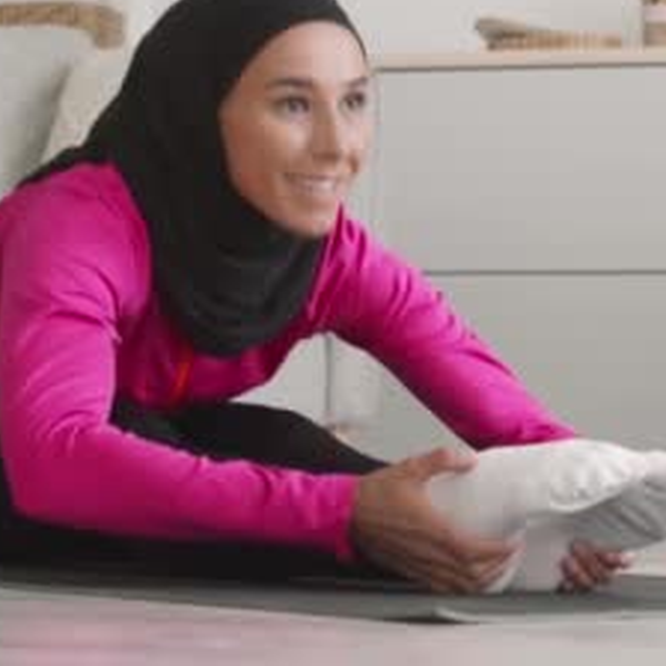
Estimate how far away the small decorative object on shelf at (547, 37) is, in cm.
505.5
